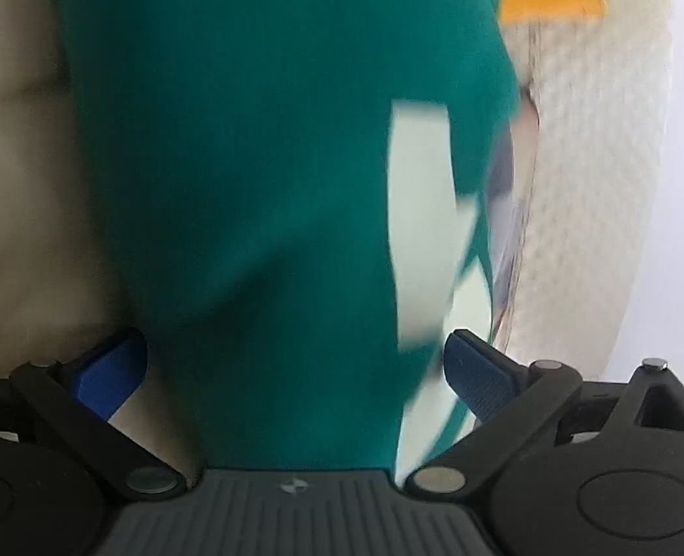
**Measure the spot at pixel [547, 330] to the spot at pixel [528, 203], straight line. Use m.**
0.386

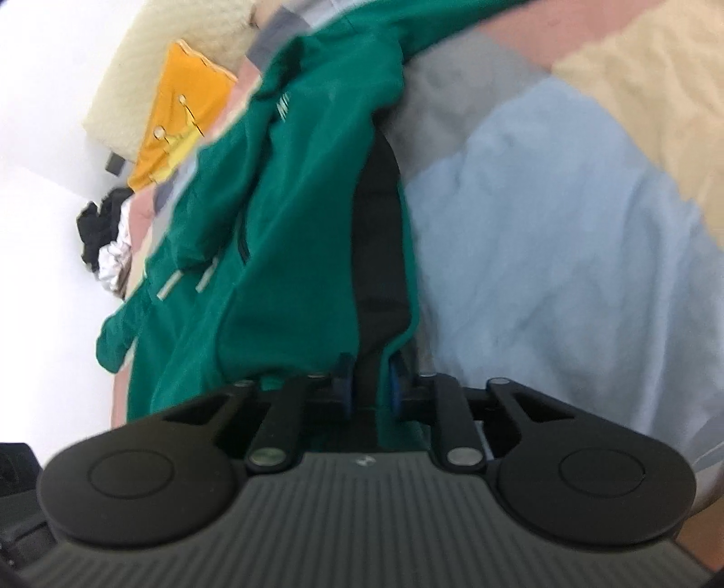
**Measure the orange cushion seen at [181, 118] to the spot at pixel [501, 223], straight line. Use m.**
1.061

